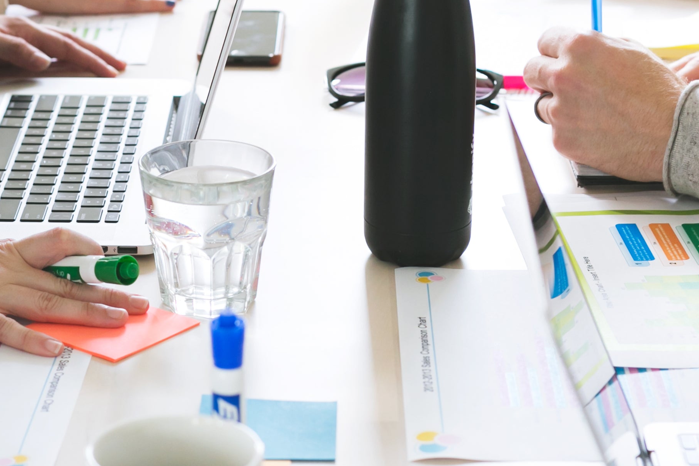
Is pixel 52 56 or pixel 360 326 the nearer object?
pixel 360 326

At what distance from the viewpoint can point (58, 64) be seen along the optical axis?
1.31m

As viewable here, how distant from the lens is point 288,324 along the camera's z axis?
0.86 metres

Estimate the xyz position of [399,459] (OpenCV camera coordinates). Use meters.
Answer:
(0.03, 0.14, 0.72)

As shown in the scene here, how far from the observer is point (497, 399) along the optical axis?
0.77 m

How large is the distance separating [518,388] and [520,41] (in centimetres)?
67

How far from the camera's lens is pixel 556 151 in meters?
1.08

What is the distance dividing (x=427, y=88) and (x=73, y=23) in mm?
714

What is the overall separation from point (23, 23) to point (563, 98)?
23.5 inches

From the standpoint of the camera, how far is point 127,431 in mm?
555

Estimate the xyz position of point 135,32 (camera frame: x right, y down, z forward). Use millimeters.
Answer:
(-257, -240, 1407)

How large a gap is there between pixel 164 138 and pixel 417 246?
0.31m

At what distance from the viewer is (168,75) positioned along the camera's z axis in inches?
50.6

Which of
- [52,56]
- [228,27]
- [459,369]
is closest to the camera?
[459,369]

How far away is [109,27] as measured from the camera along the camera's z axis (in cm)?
142

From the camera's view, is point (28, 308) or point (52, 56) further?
point (52, 56)

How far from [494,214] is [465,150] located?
152 mm

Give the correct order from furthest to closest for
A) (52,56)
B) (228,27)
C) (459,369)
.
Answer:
(52,56) → (228,27) → (459,369)

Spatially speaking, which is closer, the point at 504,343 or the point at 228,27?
the point at 504,343

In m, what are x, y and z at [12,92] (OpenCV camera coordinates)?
(-0.35, -0.15, 1.21)

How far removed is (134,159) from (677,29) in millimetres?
677

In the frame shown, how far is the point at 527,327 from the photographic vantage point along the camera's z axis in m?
0.85

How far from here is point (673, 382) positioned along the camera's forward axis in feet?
2.60
